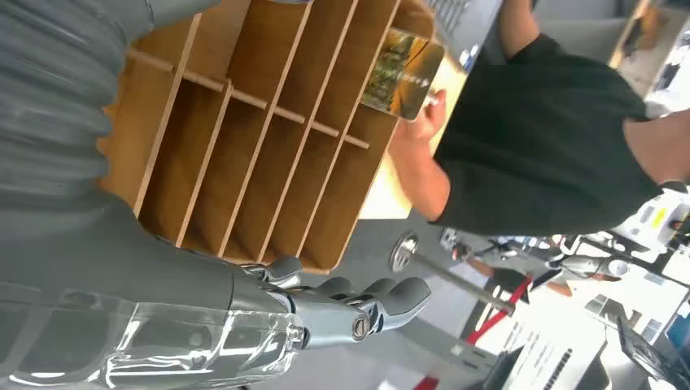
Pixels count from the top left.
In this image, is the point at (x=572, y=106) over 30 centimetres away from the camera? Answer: yes
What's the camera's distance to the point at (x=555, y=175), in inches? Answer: 25.3 inches, roughly.
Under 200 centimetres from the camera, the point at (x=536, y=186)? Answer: yes
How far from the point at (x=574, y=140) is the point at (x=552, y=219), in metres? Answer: 0.152 metres
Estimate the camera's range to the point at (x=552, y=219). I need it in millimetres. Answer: Roughly 651 millimetres from the viewpoint.
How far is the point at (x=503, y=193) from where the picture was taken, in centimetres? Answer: 64.8 centimetres, roughly.
